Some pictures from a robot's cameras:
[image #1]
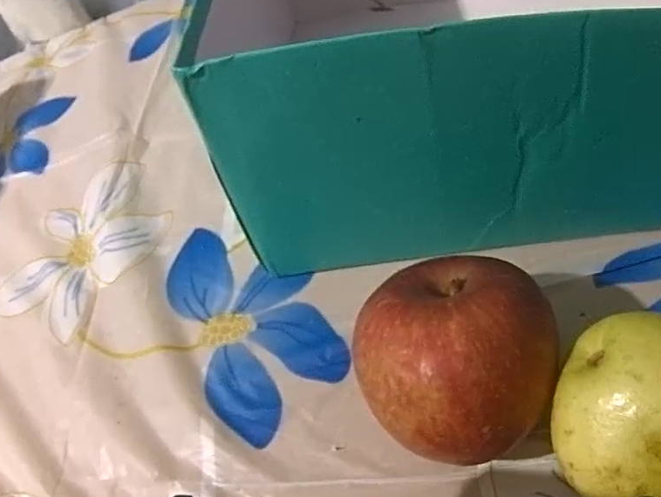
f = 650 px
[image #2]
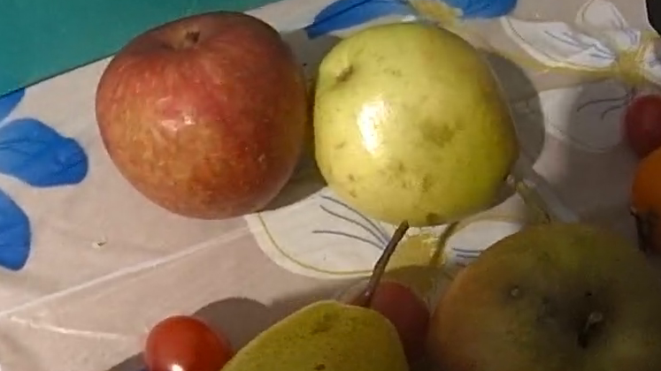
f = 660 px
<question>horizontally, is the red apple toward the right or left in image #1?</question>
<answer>Right.</answer>
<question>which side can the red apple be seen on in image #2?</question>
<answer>Left.</answer>
